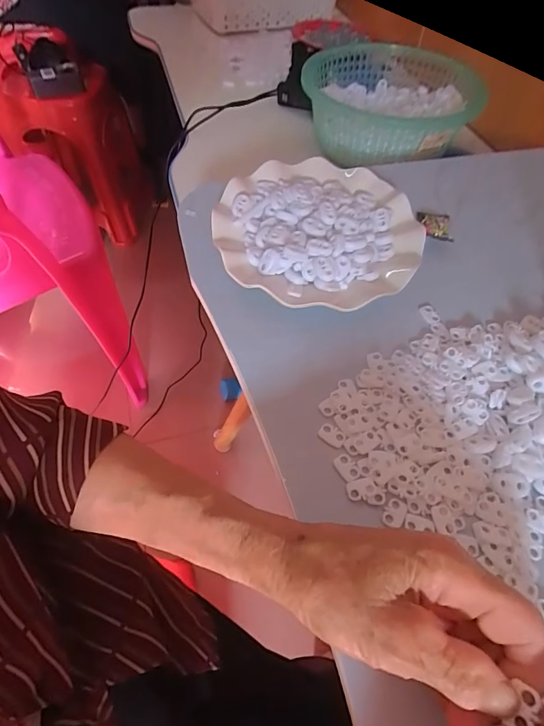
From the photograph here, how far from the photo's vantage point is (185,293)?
3.635 ft

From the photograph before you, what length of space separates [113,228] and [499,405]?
5.043 ft

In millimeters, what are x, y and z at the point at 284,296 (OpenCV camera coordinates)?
(10, -52, 320)

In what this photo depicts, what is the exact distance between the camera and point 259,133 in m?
0.691

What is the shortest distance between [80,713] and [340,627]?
0.705 feet

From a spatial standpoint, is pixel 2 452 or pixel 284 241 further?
pixel 284 241

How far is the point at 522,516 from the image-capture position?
259 mm

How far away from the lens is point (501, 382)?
307mm

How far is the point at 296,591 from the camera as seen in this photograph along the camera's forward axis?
18.3 cm

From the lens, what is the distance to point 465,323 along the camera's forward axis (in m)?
0.339

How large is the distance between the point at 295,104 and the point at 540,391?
0.544m

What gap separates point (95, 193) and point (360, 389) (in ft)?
4.792

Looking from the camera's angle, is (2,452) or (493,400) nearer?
(2,452)

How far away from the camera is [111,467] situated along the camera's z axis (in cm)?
25.1

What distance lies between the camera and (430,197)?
439 millimetres

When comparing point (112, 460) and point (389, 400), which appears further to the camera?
point (389, 400)

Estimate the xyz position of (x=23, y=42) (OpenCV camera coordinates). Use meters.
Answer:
(-0.713, -0.920, 1.193)

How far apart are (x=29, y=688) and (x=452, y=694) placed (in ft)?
0.767

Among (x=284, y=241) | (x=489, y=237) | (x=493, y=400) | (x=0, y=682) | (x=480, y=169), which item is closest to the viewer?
(x=0, y=682)

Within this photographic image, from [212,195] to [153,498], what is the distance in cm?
26.6

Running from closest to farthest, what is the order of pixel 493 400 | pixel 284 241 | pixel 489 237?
pixel 493 400 < pixel 284 241 < pixel 489 237

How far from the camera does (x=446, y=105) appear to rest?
1.766 ft

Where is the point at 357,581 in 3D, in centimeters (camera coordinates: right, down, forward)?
(3.6, 9.3, 17.7)
